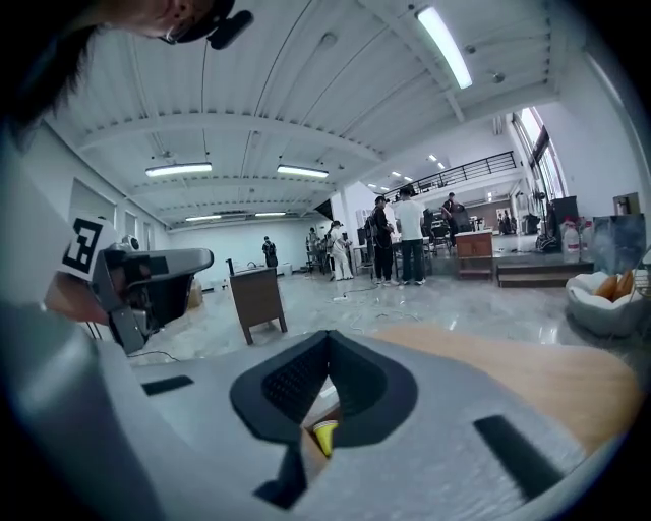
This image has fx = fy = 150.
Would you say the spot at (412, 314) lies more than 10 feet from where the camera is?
No
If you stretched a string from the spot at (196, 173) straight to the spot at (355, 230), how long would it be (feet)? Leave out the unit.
14.4
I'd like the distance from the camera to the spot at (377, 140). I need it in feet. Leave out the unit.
8.6
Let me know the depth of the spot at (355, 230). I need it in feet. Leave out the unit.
15.2
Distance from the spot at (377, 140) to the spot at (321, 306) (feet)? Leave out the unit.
11.1
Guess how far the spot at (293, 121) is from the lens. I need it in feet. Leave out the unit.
6.2
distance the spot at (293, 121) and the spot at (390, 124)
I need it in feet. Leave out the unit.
5.5
